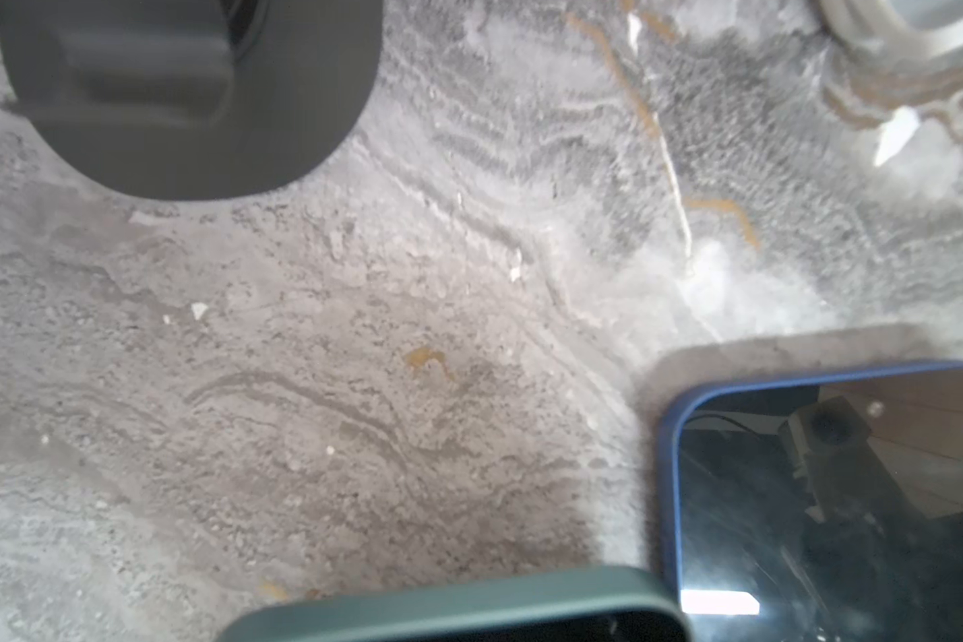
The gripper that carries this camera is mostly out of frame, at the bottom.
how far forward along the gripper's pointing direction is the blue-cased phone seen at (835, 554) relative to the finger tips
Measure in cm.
1.1 cm.

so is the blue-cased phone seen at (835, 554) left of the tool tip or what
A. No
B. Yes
A.

